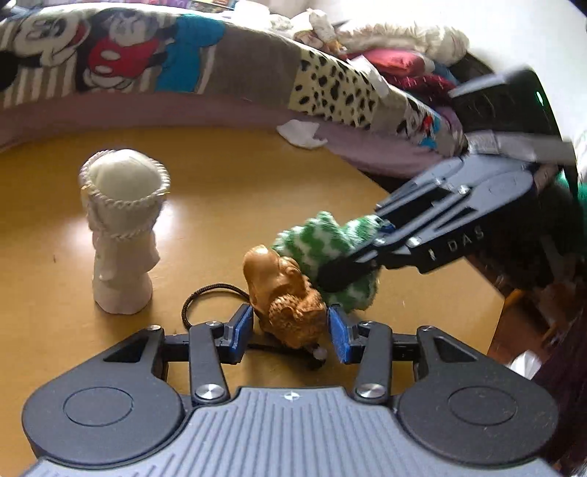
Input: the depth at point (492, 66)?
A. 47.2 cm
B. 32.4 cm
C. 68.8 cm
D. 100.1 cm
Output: D. 100.1 cm
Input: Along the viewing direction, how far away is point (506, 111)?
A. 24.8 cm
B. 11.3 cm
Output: B. 11.3 cm
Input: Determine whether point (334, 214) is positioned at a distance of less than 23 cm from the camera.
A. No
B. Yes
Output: A. No
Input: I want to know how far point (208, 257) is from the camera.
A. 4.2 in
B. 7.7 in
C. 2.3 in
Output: B. 7.7 in
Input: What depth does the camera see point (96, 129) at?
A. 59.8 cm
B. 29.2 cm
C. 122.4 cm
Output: B. 29.2 cm
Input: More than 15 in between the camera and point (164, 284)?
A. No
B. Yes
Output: A. No
